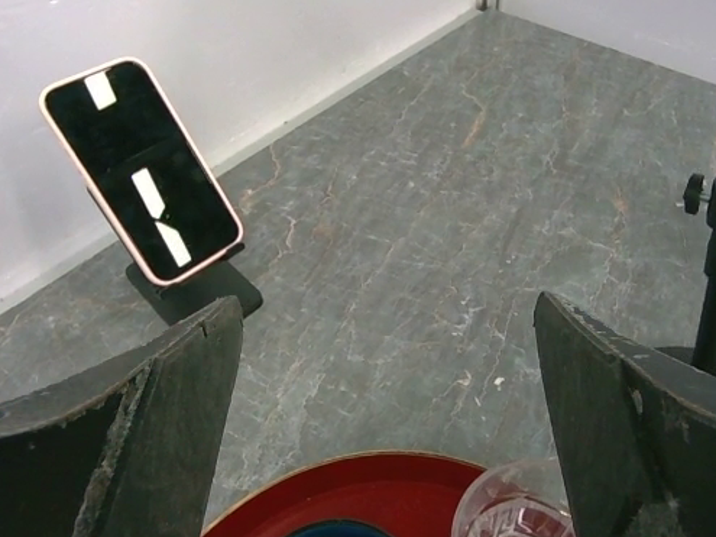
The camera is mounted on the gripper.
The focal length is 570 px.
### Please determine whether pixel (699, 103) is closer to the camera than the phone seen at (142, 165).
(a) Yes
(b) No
b

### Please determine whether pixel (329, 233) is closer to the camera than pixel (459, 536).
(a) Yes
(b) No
b

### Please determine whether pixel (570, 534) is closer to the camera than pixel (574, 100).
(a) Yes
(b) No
a

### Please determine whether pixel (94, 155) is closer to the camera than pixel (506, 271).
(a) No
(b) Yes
b

